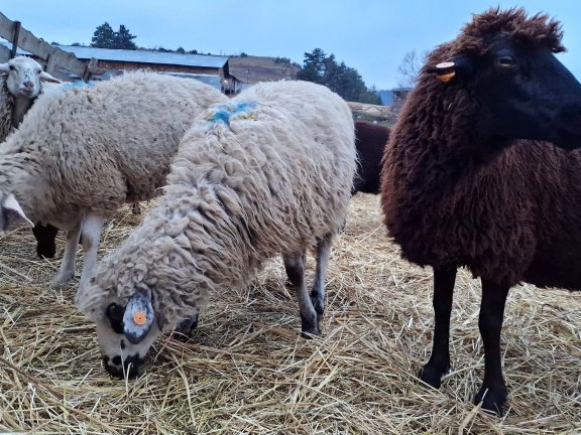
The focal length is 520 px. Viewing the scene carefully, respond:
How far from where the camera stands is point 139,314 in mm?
2612

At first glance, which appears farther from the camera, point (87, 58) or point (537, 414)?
point (87, 58)

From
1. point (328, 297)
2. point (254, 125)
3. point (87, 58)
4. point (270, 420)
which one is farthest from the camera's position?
point (87, 58)

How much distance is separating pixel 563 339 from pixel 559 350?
0.18 m

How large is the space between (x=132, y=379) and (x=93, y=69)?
827cm

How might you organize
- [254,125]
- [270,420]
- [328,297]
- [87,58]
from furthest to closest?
[87,58] > [328,297] > [254,125] > [270,420]

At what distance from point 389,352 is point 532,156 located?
1.50 metres

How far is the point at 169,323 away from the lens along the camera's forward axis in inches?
110

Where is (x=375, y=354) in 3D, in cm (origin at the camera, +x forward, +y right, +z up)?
(330, 54, -87)

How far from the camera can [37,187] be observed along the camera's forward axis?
403 centimetres

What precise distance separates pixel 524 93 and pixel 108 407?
2552 millimetres

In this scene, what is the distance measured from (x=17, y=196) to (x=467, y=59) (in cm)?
326

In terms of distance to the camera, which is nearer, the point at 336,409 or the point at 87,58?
the point at 336,409

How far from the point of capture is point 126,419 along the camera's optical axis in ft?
8.43

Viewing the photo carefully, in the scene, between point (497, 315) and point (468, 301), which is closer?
point (497, 315)

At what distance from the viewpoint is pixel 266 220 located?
2955 mm

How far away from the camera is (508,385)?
3.12m

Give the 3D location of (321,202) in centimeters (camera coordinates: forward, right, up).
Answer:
(331, 20, 9)

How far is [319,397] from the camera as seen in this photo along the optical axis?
2809 millimetres

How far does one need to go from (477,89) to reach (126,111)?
9.74 feet

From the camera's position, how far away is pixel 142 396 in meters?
2.77

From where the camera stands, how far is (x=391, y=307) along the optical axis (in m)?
4.20

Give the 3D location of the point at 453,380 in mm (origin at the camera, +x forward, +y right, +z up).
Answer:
(3117, 974, -975)
